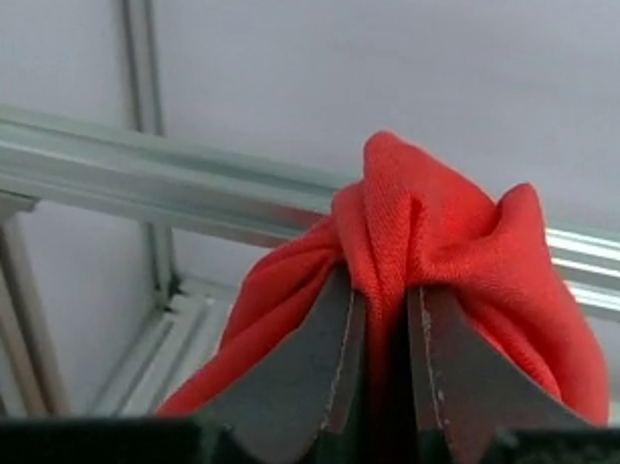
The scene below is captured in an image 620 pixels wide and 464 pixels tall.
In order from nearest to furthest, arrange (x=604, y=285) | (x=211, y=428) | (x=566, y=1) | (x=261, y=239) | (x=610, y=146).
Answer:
(x=211, y=428), (x=604, y=285), (x=261, y=239), (x=566, y=1), (x=610, y=146)

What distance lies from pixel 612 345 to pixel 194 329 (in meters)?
0.472

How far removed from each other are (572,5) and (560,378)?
55.2 cm

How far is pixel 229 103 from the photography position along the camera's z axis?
0.799 m

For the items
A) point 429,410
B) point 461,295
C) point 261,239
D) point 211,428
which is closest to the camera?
point 211,428

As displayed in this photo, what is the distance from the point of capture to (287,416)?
0.257ft

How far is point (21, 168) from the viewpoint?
391 millimetres

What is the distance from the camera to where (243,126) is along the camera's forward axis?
81.4 centimetres

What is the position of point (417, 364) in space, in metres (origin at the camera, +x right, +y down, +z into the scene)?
(0.013, 0.016, 0.094)

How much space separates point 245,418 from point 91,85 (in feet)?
2.274

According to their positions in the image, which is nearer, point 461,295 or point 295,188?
point 461,295

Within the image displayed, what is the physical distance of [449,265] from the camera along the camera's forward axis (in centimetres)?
12.1

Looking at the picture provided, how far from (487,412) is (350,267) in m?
0.050

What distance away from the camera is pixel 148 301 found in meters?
0.983

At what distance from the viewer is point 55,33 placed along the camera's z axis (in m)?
0.649

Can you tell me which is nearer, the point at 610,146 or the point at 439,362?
the point at 439,362

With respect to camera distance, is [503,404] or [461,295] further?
[461,295]

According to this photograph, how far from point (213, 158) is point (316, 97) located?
40.3cm

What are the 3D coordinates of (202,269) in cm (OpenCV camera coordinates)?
(-12.8, 4.5, 99.4)

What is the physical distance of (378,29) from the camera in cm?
68.9

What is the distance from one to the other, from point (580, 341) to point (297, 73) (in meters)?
0.638

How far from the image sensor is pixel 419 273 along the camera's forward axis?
12.0 cm

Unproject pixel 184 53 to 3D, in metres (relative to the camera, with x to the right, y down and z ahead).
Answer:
(-0.120, -0.173, 0.776)
